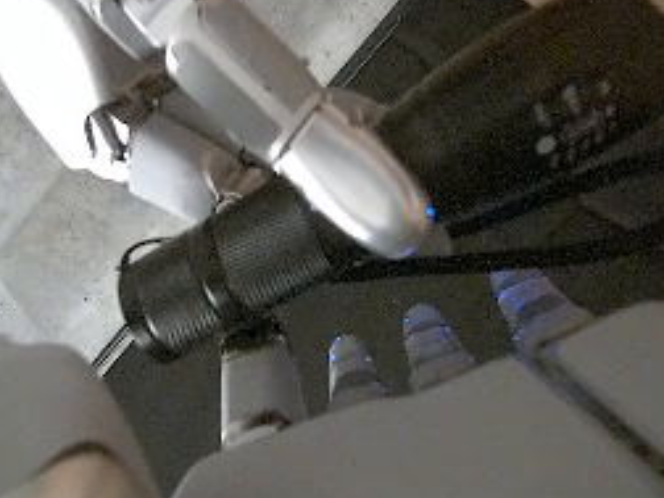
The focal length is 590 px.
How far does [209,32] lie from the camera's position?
111mm

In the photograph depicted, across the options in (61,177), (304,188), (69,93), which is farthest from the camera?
(61,177)

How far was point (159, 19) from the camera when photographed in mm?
112

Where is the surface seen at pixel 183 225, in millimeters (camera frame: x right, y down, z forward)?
(-252, -36, 953)

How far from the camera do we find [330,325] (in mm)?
695

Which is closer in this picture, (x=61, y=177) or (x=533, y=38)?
(x=533, y=38)

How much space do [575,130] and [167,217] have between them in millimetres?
871

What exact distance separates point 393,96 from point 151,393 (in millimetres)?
519

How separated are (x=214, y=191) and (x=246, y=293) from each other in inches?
1.50

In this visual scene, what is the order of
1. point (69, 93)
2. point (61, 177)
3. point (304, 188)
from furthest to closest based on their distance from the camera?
1. point (61, 177)
2. point (69, 93)
3. point (304, 188)

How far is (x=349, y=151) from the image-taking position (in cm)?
11.5

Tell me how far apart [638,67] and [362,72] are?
28.91 inches

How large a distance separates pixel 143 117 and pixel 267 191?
0.183 ft

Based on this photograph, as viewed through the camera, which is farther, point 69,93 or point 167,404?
point 167,404

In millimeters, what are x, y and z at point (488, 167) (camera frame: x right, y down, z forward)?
(31, -15, 127)

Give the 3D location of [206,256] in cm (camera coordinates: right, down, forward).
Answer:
(-3.0, 0.2, 13.6)

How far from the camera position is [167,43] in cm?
11.3

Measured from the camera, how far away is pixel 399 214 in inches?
4.53

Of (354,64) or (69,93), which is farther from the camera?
(354,64)

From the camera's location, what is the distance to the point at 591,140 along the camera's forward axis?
128 millimetres

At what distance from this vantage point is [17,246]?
0.844 m

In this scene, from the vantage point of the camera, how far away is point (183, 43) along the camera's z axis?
0.111 metres

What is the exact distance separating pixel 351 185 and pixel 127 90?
3.35 inches
